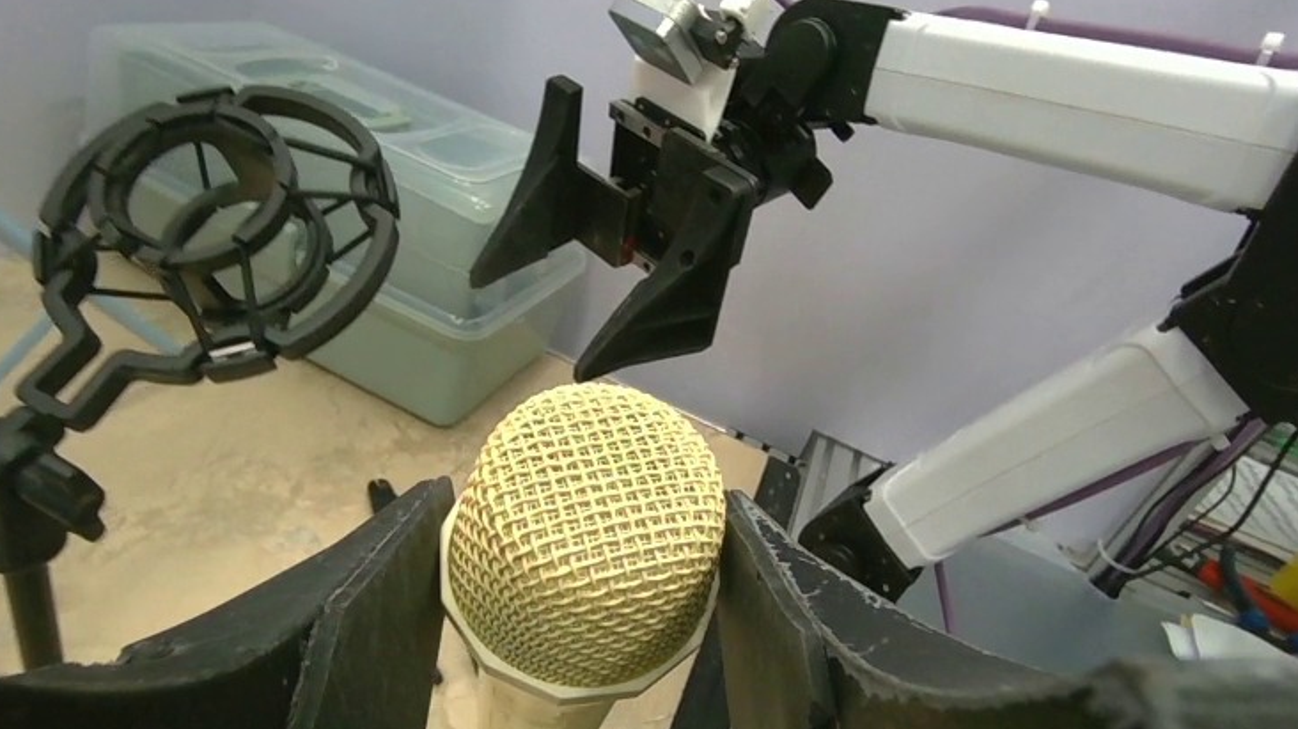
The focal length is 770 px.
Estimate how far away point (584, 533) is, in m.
0.110
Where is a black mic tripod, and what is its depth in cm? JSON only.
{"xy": [31, 501], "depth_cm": 18.7}
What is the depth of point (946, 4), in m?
0.604
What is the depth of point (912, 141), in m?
0.650
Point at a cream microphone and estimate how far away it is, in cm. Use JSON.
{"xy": [584, 522], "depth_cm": 11.1}
